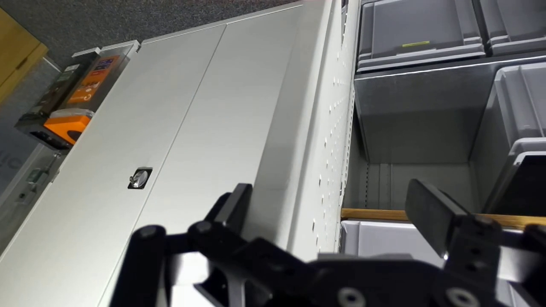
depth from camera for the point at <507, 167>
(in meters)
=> 0.83 m
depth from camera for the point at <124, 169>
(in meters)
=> 1.22 m
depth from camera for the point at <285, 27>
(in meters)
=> 1.35 m
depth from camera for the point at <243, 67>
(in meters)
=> 1.30 m
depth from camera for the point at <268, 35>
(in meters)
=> 1.37 m
